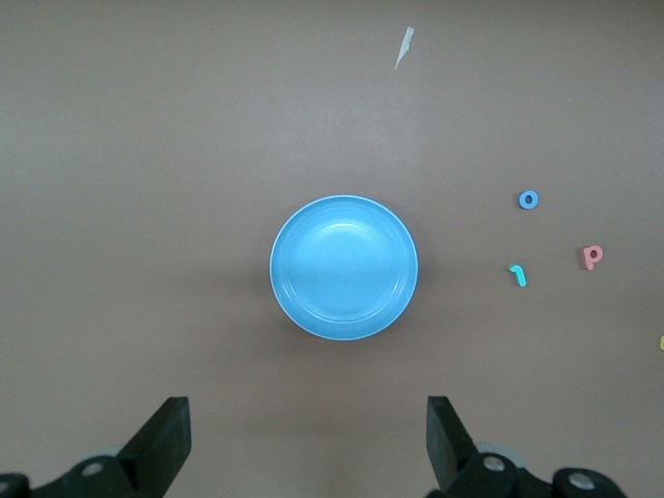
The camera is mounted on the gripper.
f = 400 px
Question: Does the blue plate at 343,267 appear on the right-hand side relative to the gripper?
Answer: yes

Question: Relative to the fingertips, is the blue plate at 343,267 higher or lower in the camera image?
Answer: higher

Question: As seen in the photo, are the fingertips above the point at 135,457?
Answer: yes

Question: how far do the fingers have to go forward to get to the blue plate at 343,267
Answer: 393 millimeters

